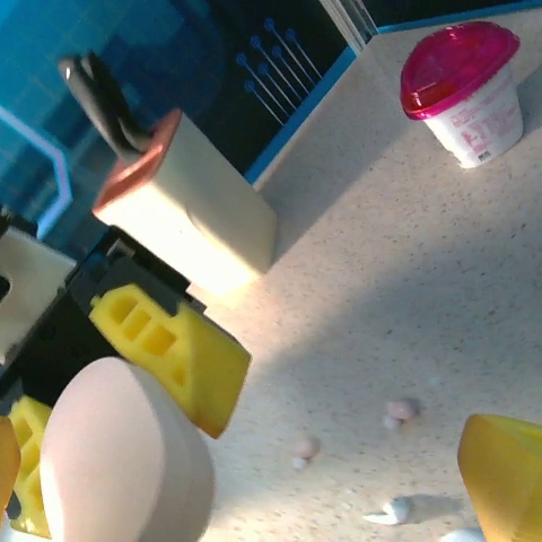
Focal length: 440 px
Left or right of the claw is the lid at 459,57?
right
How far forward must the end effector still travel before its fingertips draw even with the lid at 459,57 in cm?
34.7
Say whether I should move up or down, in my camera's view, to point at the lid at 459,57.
up
